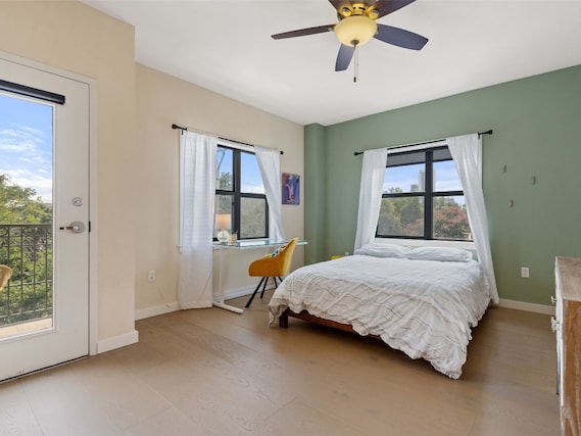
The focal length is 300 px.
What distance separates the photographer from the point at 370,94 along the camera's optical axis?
3862 mm

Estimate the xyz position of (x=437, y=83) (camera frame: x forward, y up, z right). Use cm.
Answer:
(349, 158, 173)

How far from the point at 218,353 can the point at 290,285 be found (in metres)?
0.85

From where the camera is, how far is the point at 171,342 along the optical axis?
8.51 feet

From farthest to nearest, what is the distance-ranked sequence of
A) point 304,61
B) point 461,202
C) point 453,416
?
point 461,202 > point 304,61 > point 453,416

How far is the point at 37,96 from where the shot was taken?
2143 millimetres

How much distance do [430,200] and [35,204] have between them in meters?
4.17

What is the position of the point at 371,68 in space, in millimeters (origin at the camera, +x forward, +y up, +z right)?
(3189, 1585, 866)

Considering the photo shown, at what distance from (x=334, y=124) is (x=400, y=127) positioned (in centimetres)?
119

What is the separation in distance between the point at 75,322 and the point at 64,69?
6.01 ft

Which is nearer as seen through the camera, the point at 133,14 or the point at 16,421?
the point at 16,421

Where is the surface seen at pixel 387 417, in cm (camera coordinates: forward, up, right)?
(159, -106, 52)

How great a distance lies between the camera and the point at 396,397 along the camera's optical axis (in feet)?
5.79

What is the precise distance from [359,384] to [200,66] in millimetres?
3263

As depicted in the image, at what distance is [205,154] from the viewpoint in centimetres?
365

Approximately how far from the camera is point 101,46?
245cm

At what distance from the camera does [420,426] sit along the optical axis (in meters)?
1.52

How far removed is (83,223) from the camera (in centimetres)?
233

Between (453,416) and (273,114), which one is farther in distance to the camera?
(273,114)

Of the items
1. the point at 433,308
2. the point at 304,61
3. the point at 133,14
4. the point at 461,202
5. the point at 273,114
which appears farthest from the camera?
the point at 273,114

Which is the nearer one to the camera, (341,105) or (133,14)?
(133,14)

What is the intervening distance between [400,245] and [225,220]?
243cm

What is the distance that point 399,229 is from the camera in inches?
174
